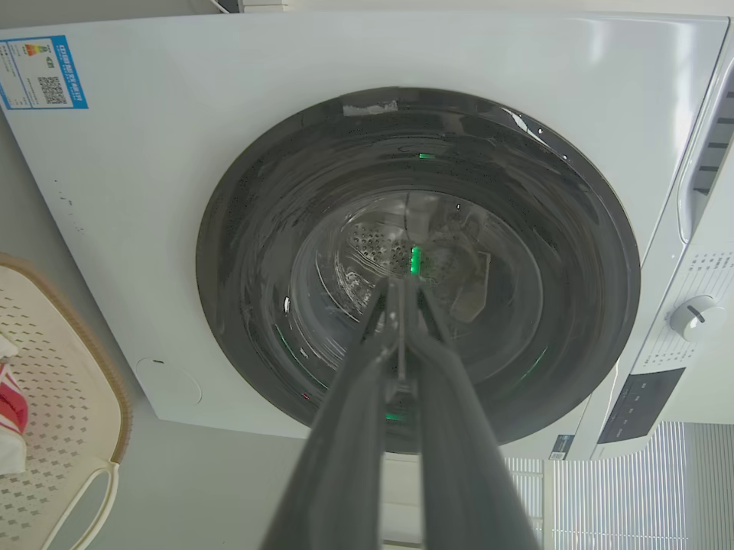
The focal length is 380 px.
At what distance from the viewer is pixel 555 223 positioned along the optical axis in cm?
34.4

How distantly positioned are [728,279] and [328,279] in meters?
0.484

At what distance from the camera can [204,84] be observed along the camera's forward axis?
367 mm

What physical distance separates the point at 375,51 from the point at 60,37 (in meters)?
0.321

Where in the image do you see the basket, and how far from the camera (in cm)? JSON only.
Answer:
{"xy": [66, 359], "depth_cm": 45.1}

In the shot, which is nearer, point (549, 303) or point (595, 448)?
point (549, 303)

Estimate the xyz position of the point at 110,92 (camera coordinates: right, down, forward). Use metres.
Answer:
(-0.262, -0.188, 0.396)

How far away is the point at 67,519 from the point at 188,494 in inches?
17.12

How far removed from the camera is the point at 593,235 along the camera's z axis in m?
0.337

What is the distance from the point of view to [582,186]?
313mm

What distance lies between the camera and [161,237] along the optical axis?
48.4 centimetres

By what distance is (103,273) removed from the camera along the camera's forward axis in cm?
54.6

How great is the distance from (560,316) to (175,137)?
459 mm

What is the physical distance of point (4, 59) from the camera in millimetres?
406

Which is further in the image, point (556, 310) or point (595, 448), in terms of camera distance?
point (595, 448)

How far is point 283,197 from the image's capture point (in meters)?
0.386

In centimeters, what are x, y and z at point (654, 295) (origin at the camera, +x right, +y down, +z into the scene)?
(34.1, 2.5, 40.6)

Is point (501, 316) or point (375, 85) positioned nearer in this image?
point (375, 85)
